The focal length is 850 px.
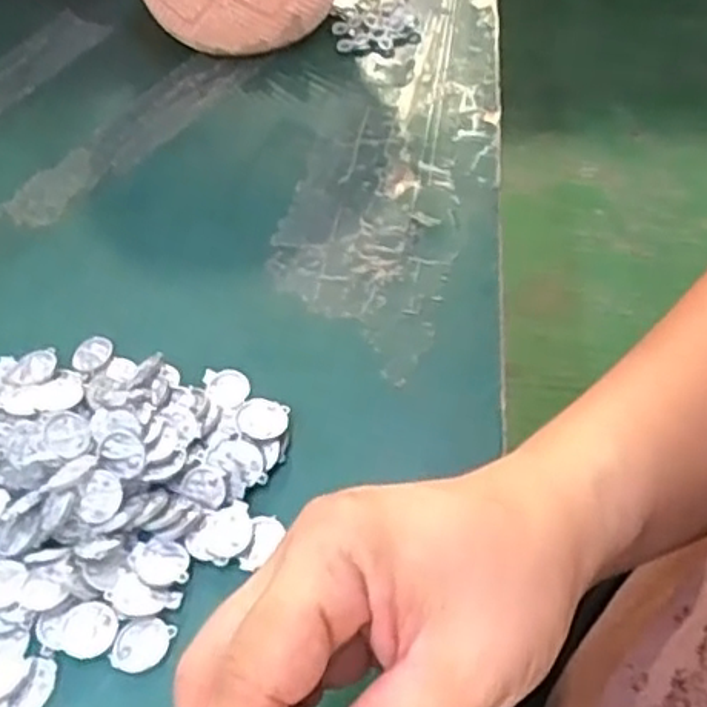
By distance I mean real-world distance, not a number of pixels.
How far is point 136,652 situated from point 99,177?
23.8cm

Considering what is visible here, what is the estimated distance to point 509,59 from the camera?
59.14 inches

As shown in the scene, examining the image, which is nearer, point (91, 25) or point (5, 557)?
point (5, 557)

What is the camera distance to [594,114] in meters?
1.498

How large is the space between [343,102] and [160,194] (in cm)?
10.7

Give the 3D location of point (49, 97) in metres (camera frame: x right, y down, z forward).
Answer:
(-0.171, -0.144, 0.480)

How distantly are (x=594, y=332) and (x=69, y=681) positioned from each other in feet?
3.419

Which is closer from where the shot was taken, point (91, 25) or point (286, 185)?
point (286, 185)

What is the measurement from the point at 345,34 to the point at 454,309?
0.211 m

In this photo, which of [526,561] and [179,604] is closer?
[526,561]

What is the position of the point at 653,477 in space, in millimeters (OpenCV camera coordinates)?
(87, 36, 248)

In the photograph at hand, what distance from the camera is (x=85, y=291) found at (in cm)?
38.6

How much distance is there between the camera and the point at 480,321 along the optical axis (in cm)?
35.4

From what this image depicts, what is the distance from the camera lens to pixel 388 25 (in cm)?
47.8

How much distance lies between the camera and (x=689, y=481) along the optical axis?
10.20 inches

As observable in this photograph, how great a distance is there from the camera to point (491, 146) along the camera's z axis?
0.417 meters

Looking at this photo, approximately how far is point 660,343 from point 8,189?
12.79 inches

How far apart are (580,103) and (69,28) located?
1237 mm

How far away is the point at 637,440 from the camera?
0.823 feet

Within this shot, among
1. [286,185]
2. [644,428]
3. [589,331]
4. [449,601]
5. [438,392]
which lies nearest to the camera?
[449,601]

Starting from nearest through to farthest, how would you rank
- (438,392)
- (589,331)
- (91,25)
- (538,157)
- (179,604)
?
(179,604) < (438,392) < (91,25) < (589,331) < (538,157)

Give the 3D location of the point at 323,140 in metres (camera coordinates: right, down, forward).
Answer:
(-0.015, -0.109, 0.429)

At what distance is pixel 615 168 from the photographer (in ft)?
4.726
